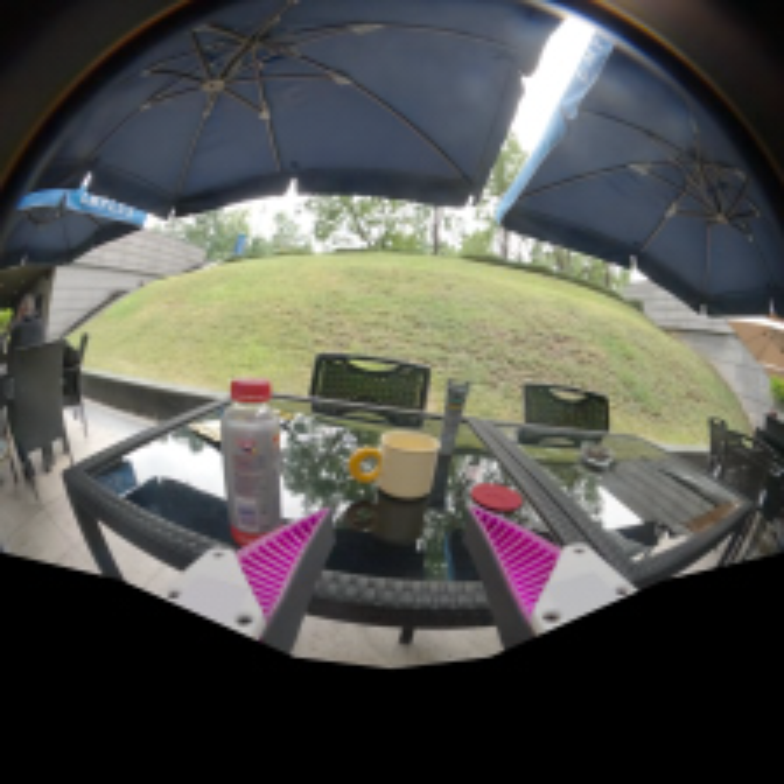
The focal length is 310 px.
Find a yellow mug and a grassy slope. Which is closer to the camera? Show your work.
Yellow mug: at (407, 460), depth ≈ 41.9 cm
Grassy slope: at (495, 327), depth ≈ 396.2 cm
Comparison: 41.9 < 396.2
Closer: yellow mug
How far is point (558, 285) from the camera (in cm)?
456.8
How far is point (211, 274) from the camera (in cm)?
430.7
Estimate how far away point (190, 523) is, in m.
0.277
